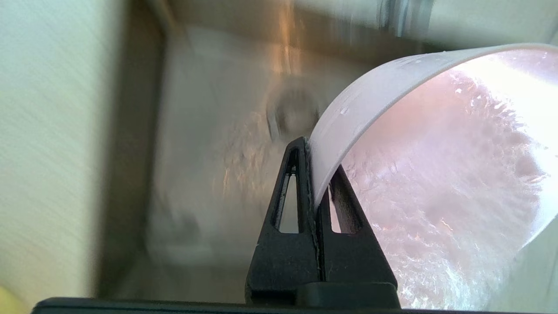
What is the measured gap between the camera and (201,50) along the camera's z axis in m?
0.47

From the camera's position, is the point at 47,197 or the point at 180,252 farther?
the point at 180,252

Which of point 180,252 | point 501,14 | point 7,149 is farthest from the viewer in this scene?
point 180,252

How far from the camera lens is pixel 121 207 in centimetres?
32.2

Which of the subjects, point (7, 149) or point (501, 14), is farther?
point (501, 14)

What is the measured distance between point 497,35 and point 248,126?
0.38 meters

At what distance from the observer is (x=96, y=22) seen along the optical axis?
0.810ft

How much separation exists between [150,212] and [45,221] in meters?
0.23

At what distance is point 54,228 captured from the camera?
0.25 metres

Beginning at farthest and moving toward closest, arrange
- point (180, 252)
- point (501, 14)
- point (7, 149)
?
1. point (180, 252)
2. point (501, 14)
3. point (7, 149)

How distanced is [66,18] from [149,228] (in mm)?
337

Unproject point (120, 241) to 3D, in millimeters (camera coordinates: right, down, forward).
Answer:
(-190, 97, 333)

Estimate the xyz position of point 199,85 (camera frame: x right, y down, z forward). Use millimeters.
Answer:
(-138, -129, 487)

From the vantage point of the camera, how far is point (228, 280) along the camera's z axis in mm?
477

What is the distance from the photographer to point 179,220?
495 millimetres

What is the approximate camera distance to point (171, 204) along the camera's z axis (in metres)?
0.49

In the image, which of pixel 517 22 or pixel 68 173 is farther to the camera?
pixel 517 22

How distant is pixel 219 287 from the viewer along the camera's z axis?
0.46 meters

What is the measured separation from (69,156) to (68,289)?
124 mm

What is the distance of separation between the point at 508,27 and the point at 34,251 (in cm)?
58.5

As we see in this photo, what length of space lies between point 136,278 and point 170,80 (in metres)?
0.31

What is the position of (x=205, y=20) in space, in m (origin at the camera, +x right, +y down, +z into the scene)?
(-0.104, -0.194, 0.391)

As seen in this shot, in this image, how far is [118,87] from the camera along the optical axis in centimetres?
26.4
